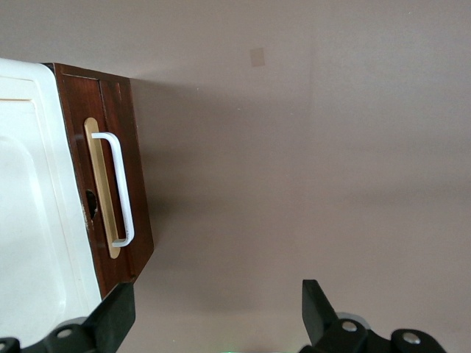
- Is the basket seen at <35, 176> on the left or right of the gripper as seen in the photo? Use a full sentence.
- I can't tell, because I don't see any basket.
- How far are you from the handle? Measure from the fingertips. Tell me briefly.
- Distance from the fingertips to the handle: 28.5 centimetres.
